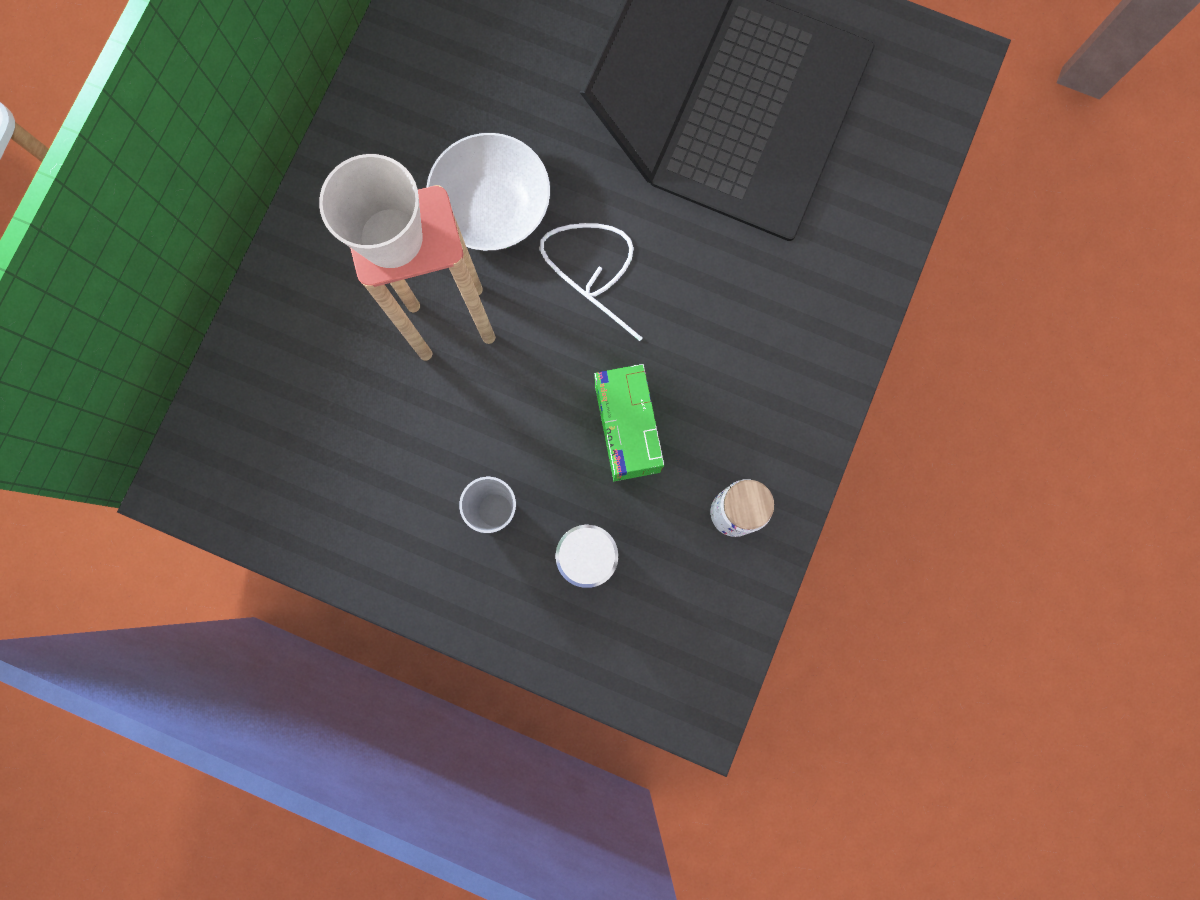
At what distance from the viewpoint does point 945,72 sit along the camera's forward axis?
51.28 inches

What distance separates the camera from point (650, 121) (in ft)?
4.022

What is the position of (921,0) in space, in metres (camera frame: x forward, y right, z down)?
(2.109, 0.728, -1.017)

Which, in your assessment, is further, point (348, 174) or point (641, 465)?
point (641, 465)

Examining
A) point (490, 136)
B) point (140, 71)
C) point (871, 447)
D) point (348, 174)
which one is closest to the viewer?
point (348, 174)

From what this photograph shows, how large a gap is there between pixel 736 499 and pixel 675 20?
631 millimetres

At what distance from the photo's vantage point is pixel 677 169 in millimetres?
1267

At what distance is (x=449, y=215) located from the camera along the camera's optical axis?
3.095ft

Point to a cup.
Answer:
(487, 504)

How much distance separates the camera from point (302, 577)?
1.200m

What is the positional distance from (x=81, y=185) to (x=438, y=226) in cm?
40.4

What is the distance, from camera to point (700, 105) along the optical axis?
1281 millimetres

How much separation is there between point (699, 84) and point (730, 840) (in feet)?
4.597

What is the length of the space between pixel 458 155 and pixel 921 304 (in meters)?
1.166

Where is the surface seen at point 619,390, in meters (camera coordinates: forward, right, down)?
(1.158, 0.024, -0.074)

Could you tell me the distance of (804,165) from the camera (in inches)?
49.99

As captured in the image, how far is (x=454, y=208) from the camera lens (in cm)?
126.1

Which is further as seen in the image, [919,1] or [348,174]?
[919,1]
